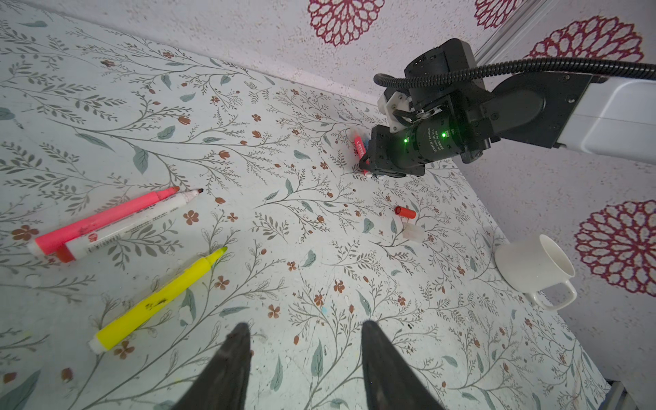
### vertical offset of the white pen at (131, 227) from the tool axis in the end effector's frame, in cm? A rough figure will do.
Down: 3 centimetres

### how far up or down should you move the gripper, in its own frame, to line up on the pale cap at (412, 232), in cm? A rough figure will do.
Down: 14 centimetres

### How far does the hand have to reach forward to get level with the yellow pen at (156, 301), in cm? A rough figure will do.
8 centimetres

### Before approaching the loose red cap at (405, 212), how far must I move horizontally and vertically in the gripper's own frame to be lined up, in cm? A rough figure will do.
Right: 18 centimetres and down: 12 centimetres

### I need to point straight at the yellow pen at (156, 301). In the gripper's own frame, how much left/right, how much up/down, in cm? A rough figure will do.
Left: 13 centimetres and down: 7 centimetres

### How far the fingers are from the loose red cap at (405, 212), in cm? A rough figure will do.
38 centimetres

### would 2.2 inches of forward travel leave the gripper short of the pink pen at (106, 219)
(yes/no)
Yes

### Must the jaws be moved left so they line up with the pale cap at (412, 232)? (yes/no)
No

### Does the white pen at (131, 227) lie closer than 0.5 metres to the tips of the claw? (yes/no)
Yes

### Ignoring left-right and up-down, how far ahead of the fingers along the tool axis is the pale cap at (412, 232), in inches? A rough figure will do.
11 inches

